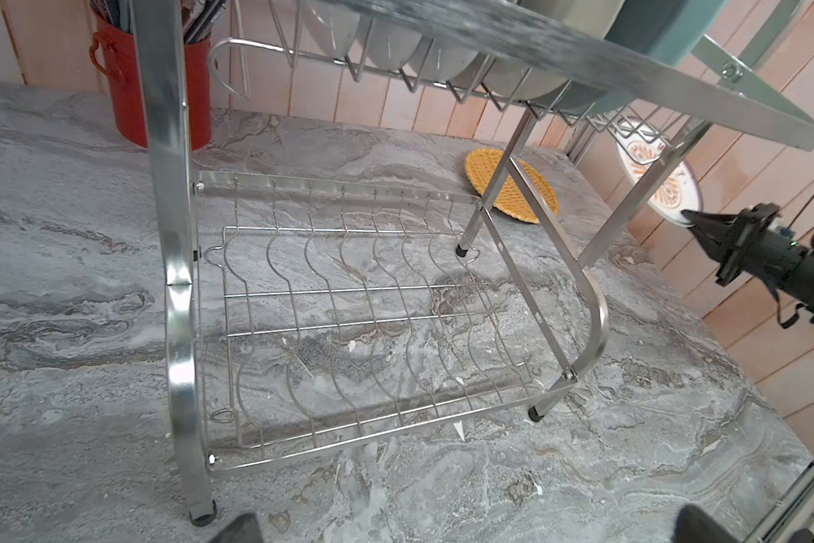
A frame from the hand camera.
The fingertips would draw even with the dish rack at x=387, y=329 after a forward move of 322 mm.
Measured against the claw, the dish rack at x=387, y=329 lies left.
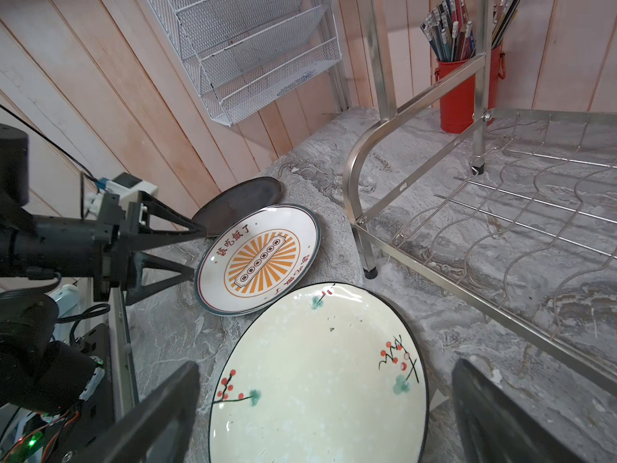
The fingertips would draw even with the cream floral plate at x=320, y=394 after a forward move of 83 mm.
